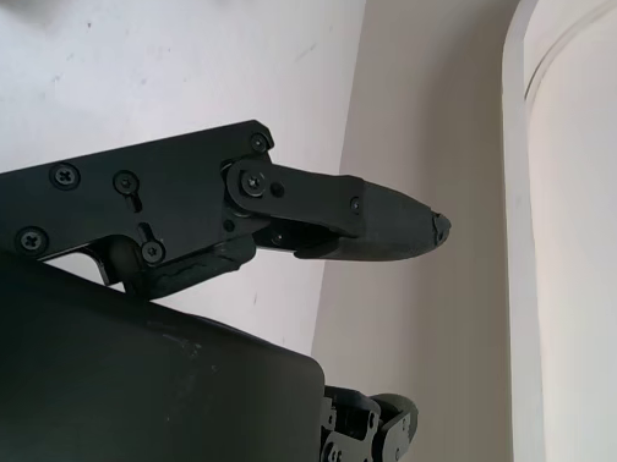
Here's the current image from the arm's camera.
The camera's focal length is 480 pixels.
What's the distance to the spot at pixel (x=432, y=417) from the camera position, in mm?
714 mm, roughly.

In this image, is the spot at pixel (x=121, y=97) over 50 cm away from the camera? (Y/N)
N

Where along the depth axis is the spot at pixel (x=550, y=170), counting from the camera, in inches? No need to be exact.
34 in or so.

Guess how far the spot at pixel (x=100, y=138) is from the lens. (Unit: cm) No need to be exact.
The spot at pixel (x=100, y=138) sits about 32 cm away.

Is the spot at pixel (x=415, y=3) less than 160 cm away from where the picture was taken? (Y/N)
Y

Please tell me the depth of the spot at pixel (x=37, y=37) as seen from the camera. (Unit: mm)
It's about 268 mm away.

